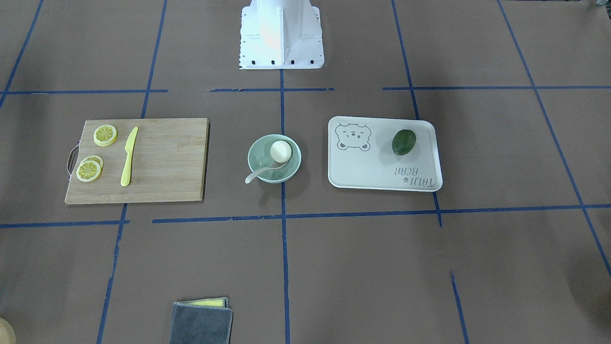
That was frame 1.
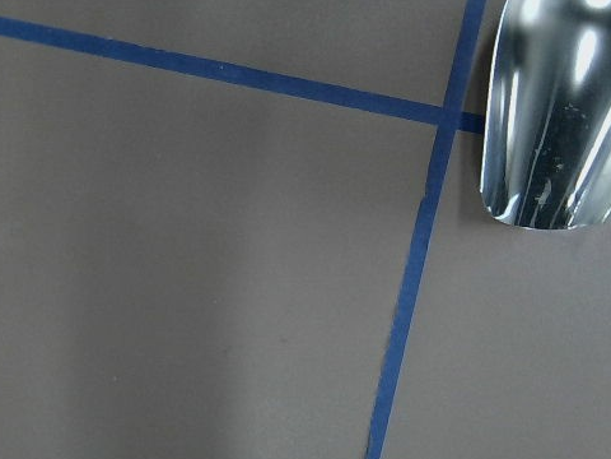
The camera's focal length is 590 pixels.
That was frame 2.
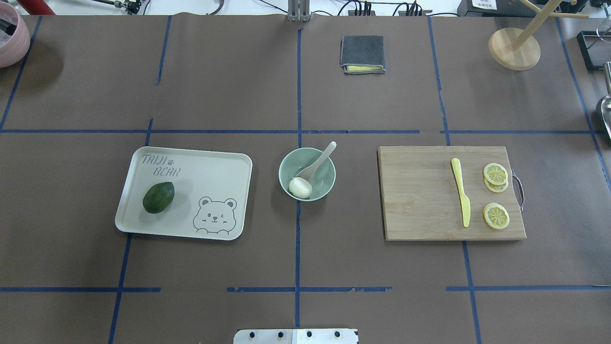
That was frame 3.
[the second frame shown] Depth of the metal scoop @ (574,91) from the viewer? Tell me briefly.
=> Roughly 29.6 centimetres.
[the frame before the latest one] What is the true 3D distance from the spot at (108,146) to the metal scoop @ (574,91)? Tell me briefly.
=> Best guess: 24.3 centimetres.
